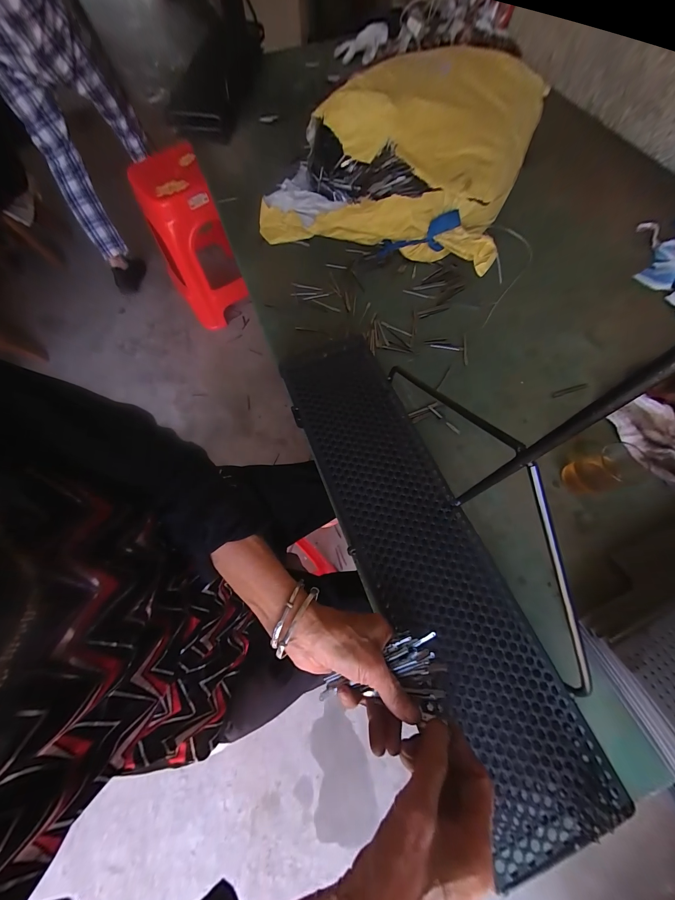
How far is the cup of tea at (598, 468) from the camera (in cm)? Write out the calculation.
Opposite edges: (561, 483), (635, 459)
Actual size ≈ 10.9 cm
Apparent size = √((635 − 561)² + (483 − 459)²) = 78 px
Focal length ≈ 290 px
Distance = focal length × actual size / apparent size = 290 × 10.9 / 78 = 40.5 cm
